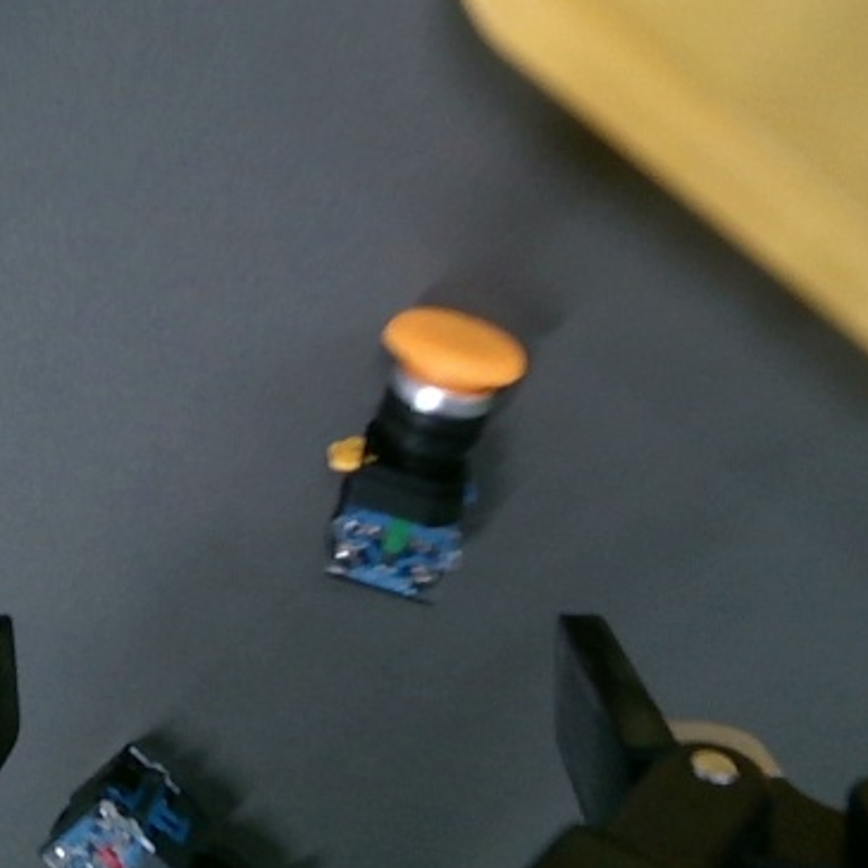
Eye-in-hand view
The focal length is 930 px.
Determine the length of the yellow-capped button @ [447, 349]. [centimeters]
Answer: 3.9
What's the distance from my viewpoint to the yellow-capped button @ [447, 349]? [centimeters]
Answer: 24.8
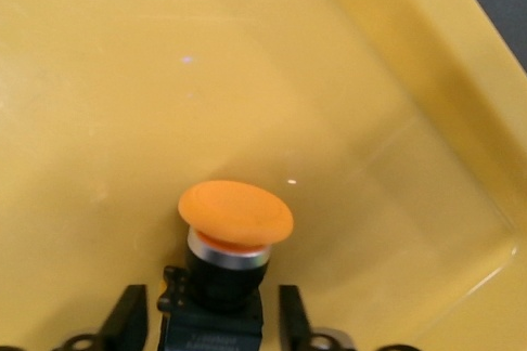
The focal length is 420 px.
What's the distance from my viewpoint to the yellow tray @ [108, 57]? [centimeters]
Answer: 14.3
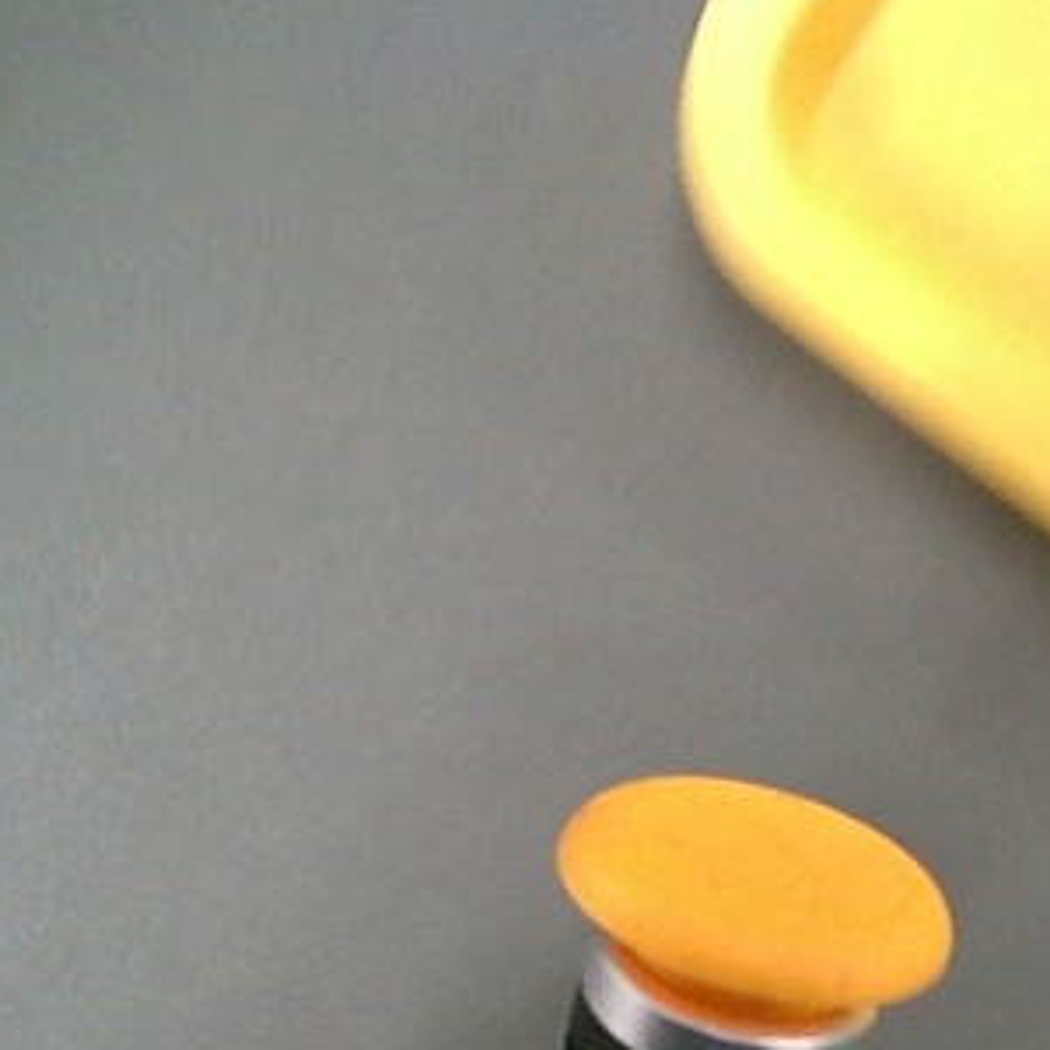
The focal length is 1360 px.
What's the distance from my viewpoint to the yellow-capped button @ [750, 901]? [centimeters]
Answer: 13.0
